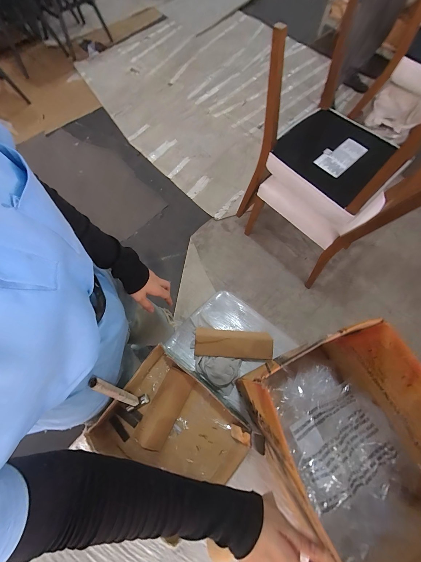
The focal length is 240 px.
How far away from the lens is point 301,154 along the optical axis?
1016 mm

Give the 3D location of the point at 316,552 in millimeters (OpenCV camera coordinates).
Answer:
(138, 351, 305)

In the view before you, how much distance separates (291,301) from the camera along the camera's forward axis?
56.22 inches

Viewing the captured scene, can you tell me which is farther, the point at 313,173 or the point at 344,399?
the point at 313,173

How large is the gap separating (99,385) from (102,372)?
24 mm

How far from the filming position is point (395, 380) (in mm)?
407

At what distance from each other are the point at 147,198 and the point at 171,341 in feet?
4.849

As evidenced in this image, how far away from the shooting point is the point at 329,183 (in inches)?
40.07

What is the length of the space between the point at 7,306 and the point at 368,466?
63.0 cm

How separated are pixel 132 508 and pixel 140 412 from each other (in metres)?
0.258

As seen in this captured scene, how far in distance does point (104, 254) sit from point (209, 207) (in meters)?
1.339

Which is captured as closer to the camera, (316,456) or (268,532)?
(268,532)

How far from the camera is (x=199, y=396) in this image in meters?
0.530

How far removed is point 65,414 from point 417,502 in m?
0.683

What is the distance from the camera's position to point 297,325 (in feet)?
5.035

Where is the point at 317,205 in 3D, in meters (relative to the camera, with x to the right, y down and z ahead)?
(0.465, -0.327, 1.026)

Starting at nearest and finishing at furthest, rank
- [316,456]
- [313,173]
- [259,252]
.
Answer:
[316,456] → [313,173] → [259,252]

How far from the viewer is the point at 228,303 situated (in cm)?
63.9

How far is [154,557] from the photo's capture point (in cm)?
43.8

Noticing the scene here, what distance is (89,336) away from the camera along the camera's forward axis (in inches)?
11.48

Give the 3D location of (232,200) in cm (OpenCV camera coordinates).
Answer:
(16.3, -58.9, 171.6)

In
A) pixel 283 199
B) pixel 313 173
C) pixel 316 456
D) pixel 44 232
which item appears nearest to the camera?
pixel 44 232

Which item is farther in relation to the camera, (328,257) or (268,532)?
(328,257)
